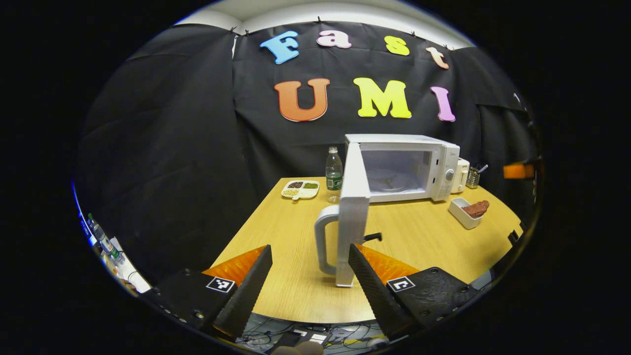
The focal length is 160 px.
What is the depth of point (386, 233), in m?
0.363
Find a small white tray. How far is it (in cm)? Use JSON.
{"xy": [290, 193], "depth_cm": 61.2}
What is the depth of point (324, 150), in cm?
81.9
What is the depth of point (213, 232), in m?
0.683
